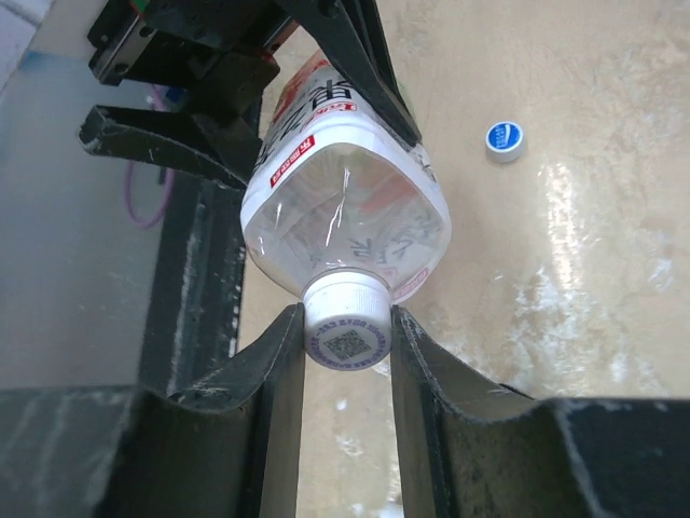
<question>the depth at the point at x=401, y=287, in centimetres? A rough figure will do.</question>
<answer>Roughly 17 cm.</answer>
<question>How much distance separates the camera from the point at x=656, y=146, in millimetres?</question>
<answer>314 mm from the camera.</answer>
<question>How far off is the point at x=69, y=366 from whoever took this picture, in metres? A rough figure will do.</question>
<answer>0.46 m from the camera.</answer>
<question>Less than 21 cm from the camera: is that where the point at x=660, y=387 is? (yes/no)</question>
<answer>No.</answer>
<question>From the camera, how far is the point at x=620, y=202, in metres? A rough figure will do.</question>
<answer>0.31 m from the camera.</answer>
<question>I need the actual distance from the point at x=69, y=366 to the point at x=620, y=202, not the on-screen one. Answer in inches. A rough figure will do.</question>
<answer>Around 22 in.</answer>
